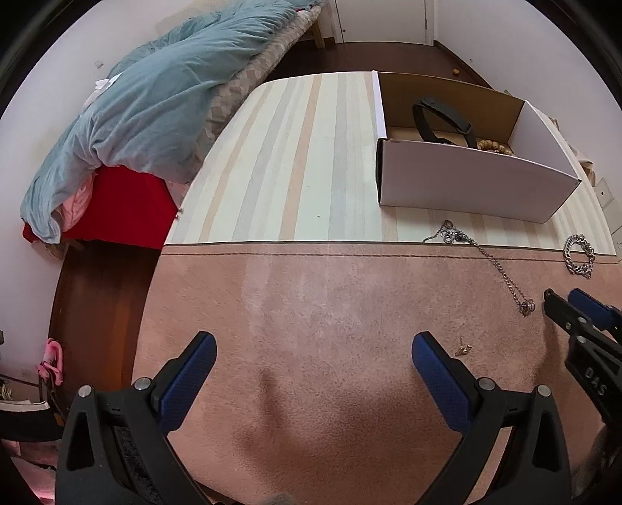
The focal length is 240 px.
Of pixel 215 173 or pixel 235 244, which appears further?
pixel 215 173

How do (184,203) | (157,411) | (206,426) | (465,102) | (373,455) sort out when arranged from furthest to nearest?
(184,203) > (465,102) > (206,426) > (373,455) > (157,411)

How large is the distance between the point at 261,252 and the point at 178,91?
29.9 centimetres

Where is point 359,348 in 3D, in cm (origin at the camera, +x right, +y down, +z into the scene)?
(3.1, 5.6, 15.0)

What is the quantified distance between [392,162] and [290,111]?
0.693 ft

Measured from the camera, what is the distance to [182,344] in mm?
174

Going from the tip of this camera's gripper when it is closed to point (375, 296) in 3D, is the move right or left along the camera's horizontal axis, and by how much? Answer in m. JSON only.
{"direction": "right", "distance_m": 0.044}

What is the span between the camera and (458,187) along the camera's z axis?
0.15m

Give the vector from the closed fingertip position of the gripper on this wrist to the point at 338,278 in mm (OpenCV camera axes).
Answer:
(19, -24, 42)

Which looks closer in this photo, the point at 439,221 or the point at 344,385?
the point at 344,385

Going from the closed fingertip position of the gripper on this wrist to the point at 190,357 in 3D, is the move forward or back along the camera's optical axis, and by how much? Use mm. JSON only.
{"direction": "back", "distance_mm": 46}

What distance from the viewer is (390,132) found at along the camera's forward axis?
0.22 m

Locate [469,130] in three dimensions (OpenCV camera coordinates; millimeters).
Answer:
(137, -116, 151)

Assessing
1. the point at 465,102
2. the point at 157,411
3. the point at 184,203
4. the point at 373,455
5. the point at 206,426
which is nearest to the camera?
the point at 157,411

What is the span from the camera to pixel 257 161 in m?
0.24

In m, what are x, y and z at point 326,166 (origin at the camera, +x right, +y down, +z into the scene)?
(0.014, -0.094, 0.218)

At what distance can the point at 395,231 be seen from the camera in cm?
17.8

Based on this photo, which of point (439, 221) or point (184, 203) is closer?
point (439, 221)

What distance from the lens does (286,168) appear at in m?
0.23

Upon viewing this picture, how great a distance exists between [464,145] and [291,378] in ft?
0.92

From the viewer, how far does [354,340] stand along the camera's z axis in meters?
0.15

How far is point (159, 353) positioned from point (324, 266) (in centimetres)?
16.9

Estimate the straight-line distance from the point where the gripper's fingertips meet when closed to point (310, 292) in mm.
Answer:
44

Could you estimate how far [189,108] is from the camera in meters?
0.27

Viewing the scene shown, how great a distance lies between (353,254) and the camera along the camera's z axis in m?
0.18

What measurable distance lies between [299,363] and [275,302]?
0.05m

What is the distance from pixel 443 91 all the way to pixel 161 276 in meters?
0.34
